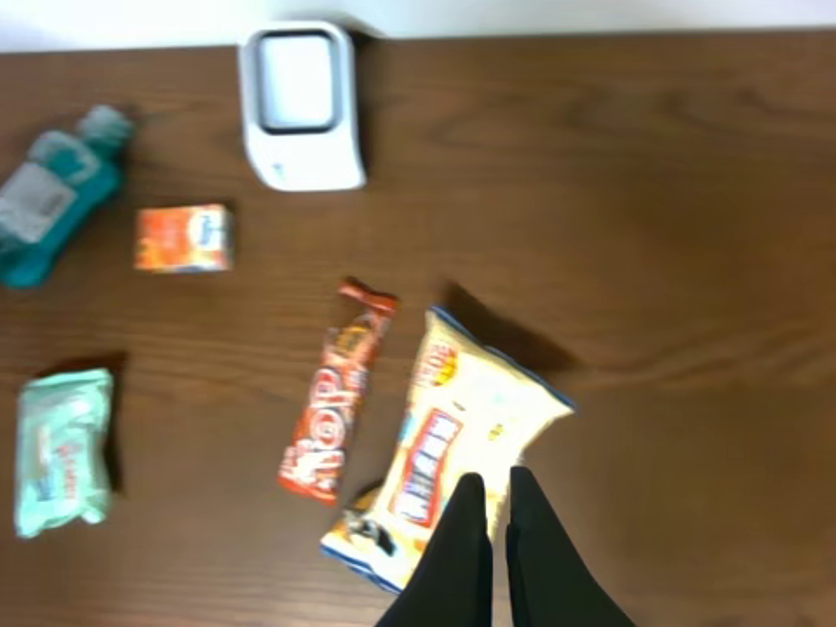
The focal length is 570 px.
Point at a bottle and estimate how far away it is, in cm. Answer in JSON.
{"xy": [11, 237], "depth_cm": 48.4}
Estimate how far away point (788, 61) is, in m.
0.554
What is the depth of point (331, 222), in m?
0.521
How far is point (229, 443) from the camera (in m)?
0.479
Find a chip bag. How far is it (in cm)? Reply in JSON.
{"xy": [483, 406], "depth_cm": 42.8}
